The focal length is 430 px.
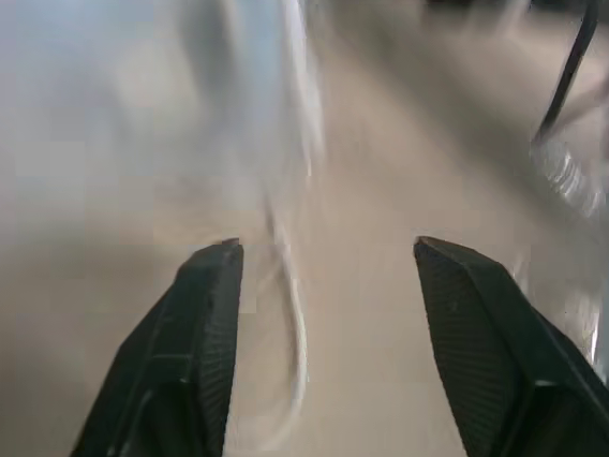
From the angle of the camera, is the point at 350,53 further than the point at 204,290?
Yes

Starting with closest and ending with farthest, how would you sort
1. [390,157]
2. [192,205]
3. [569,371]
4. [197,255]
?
[569,371], [197,255], [192,205], [390,157]

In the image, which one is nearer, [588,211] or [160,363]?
[160,363]

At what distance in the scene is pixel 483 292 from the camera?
7.1 centimetres

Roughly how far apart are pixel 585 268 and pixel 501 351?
22.3 cm

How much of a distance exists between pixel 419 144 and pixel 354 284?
0.311 ft

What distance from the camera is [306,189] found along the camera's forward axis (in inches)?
6.75

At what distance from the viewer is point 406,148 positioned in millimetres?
212

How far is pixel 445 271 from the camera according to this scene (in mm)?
86

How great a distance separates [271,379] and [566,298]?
0.570ft

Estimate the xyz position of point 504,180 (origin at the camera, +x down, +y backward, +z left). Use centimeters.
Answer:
(-2.7, -24.0, -11.2)

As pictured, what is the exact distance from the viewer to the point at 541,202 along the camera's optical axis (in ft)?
0.819

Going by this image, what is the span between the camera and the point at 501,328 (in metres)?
0.065

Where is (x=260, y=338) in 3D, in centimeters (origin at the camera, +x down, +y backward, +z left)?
(3.6, -13.6, 1.5)

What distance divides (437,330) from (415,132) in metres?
0.153

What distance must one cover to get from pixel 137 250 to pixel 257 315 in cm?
4.4

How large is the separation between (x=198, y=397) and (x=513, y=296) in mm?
52

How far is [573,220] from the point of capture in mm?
258

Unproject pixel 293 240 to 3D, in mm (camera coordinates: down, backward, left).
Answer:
(5, -159, 4)

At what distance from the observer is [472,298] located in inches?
2.87

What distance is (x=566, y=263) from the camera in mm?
237

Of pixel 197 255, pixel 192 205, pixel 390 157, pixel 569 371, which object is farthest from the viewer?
pixel 390 157

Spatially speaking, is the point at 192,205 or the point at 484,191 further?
the point at 484,191
